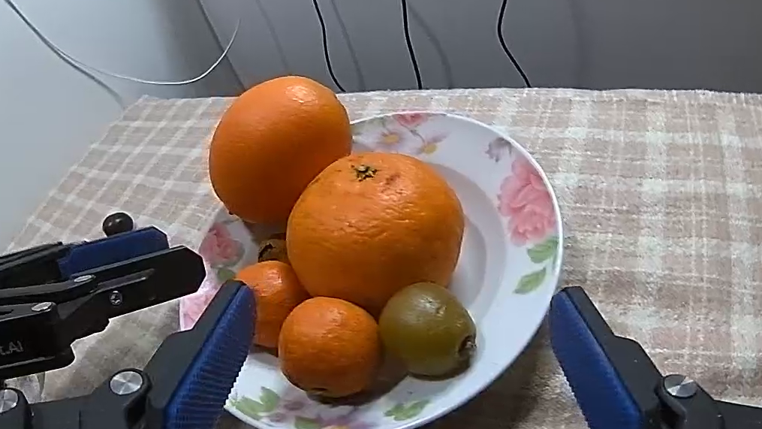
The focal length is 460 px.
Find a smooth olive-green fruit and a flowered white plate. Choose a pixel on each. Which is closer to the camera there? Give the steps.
Smooth olive-green fruit: pixel (426, 326), depth ≈ 14.6 cm
Flowered white plate: pixel (506, 279), depth ≈ 17.7 cm
Compare the depths: 14.6 < 17.7
Answer: smooth olive-green fruit
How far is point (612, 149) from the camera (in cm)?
24.0
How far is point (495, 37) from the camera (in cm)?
48.2
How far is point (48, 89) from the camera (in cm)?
41.2
